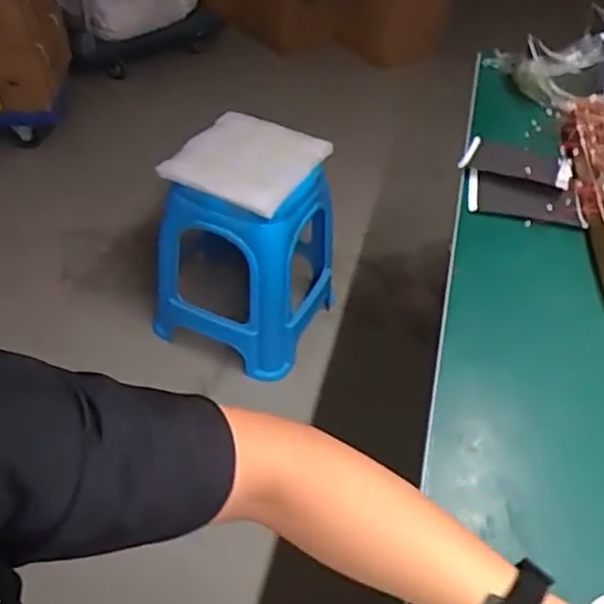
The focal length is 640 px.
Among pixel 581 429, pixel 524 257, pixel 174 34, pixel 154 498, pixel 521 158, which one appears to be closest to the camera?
pixel 154 498

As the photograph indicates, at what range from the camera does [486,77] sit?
109.3 centimetres

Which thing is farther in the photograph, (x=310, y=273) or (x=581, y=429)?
(x=310, y=273)

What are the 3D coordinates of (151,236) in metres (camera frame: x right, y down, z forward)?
(-0.445, -0.194, 1.878)

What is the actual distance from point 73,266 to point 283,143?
2.650 ft

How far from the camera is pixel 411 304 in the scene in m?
1.688

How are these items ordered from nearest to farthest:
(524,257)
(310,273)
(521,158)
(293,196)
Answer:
(524,257) → (521,158) → (293,196) → (310,273)

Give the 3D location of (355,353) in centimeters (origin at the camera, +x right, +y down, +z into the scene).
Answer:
(14.3, 13.8, 171.7)

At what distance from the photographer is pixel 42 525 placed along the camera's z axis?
0.300 meters

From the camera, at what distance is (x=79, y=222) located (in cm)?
198.4

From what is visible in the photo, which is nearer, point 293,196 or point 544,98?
point 544,98

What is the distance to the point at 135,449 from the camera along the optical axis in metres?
0.334

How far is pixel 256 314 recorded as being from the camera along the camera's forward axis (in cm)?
146.4

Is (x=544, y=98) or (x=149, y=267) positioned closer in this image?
(x=544, y=98)

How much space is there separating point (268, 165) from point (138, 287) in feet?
2.021

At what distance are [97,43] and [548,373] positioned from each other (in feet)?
7.863

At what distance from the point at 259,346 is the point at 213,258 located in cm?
31.2

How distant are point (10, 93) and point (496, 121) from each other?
168.6cm

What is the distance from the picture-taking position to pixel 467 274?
0.725 m

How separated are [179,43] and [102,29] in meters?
0.341

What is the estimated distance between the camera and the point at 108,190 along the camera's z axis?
2016mm

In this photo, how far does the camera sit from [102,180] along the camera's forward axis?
2050mm

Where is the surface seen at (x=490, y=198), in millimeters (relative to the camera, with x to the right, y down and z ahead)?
(243, -133, 822)
